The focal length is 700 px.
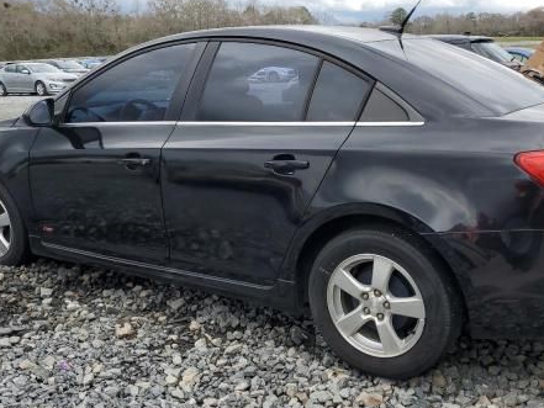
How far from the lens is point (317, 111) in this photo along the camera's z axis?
332 cm

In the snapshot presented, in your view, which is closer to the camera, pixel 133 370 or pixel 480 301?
pixel 480 301

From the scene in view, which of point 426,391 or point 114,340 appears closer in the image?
point 426,391

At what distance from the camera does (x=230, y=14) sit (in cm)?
7061

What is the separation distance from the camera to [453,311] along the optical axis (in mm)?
2961

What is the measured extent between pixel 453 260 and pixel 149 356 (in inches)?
63.6

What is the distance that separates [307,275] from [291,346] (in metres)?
0.44

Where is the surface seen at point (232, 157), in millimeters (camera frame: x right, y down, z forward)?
(-195, -232, 3466)

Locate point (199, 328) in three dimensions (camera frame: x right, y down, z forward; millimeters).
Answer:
(-401, 686, 3846)

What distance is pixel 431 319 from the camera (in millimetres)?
2985

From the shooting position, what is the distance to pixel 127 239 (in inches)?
157

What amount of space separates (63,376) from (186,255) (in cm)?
87

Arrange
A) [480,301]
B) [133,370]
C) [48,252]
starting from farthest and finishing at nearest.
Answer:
[48,252] > [133,370] > [480,301]

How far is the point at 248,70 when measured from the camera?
143 inches

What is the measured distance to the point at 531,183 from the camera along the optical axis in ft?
9.01

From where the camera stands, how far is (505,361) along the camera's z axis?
3330 millimetres

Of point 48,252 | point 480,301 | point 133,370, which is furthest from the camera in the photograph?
point 48,252

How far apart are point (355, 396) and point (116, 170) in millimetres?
1837

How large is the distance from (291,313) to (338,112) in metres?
1.02

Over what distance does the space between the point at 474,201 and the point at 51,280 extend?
115 inches

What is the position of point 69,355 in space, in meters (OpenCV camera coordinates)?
(-1.04, 0.78, 3.59)

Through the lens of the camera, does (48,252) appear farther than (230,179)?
Yes

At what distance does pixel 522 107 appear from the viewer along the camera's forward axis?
10.6ft
